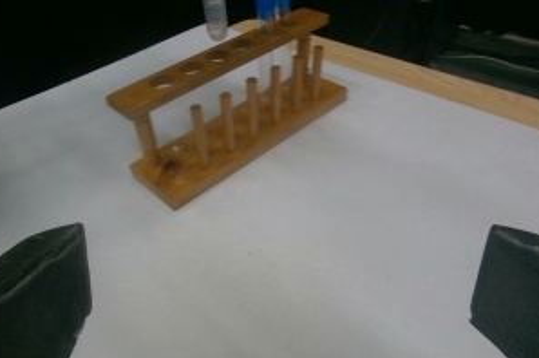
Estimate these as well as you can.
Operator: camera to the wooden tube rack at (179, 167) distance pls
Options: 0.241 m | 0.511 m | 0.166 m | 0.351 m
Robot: 0.351 m
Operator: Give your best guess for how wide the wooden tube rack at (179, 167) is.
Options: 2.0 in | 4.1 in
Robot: 4.1 in
